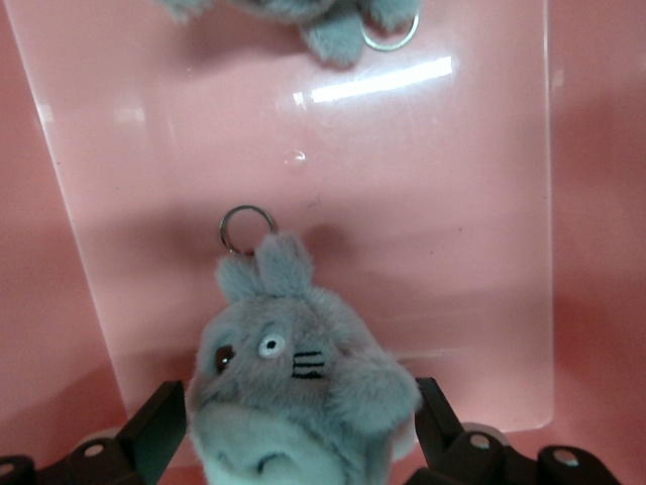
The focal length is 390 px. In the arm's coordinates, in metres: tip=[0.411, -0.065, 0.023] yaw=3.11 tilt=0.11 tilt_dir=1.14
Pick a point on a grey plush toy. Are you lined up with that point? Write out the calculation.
Grey plush toy: at (299, 399)
Where the gripper would land: (299, 386)
Gap right in the picture ≈ 0.004 m
Gap up in the picture ≈ 0.018 m (measured in the arm's xy plane; from this camera angle, the point appears below the landing spot)
Picture right, in the arm's axes = (cos(yaw), sin(yaw)) = (cos(3.11), sin(3.11)) = (-1.000, 0.032)
Picture up, in the arm's axes = (-sin(yaw), cos(yaw)) = (-0.032, -1.000)
Move = gap right × picture right + gap up × picture up = 0.004 × (-1.000, 0.032) + 0.018 × (-0.032, -1.000) = (-0.005, -0.018) m
Goal = tip + move = (0.411, -0.065) + (-0.005, -0.018) = (0.406, -0.083) m
Distance to move = √((-0.005)² + (-0.018)²) = 0.019 m
Lined up (within 0.02 m)? 0.019 < 0.02, so yes
